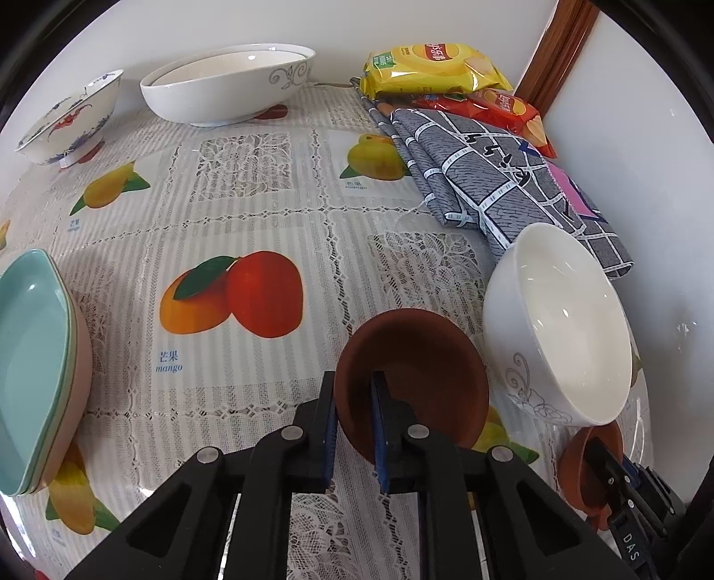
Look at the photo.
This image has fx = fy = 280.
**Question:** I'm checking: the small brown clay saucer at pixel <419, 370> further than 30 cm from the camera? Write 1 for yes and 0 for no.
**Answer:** 0

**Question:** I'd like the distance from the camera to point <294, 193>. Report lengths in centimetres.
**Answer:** Maybe 17.7 cm.

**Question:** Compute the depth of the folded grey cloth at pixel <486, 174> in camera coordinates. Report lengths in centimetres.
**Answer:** Depth: 15.2 cm.

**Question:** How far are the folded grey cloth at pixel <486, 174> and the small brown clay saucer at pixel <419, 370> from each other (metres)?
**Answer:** The distance is about 0.135 m.

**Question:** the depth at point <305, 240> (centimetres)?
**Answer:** Roughly 16.2 cm from the viewpoint.

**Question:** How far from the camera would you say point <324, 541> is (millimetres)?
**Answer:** Around 93 mm.

